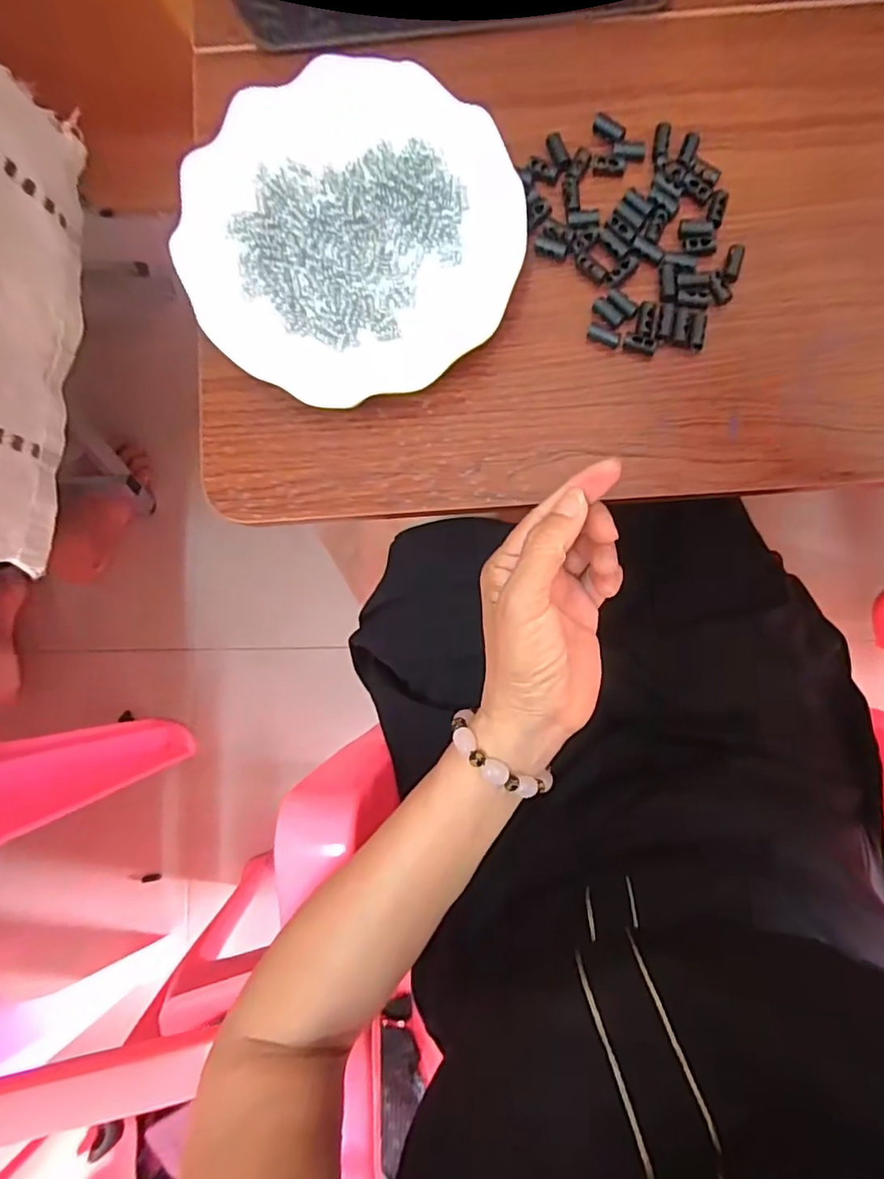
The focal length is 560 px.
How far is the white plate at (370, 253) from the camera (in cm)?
31.6
